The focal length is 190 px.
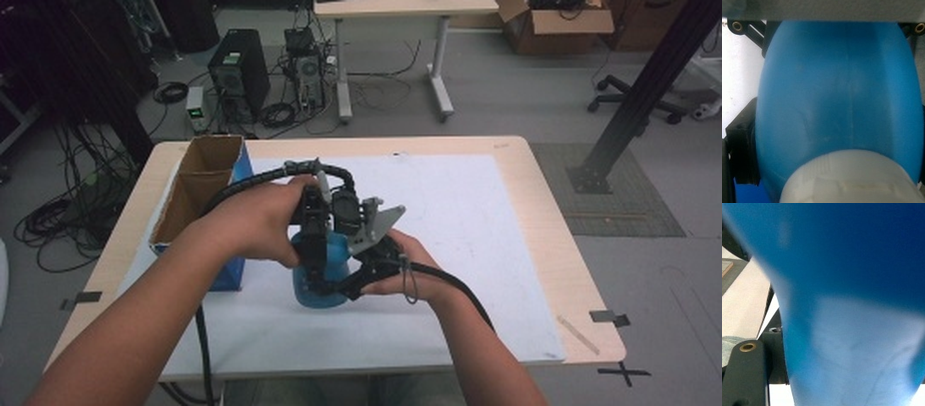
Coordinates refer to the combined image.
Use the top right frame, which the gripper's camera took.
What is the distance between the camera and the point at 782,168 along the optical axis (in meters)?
0.06

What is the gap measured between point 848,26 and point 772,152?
0.163ft

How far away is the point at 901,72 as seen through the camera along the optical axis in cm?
6.5

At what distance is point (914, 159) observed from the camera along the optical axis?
0.222 feet

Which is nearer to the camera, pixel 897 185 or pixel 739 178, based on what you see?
pixel 897 185

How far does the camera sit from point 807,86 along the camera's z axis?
0.200 feet

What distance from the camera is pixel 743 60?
263 mm

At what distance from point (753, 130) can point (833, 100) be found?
0.04 meters

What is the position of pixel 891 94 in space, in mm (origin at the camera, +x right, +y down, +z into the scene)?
(22, -2, 62)

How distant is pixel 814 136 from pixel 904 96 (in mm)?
33

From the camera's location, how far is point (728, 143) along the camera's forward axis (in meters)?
0.07

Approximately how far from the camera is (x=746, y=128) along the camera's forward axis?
0.07 m

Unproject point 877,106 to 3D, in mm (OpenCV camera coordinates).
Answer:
(17, 2, 62)

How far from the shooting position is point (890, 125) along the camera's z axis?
62 mm

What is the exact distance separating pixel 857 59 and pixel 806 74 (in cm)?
1.7
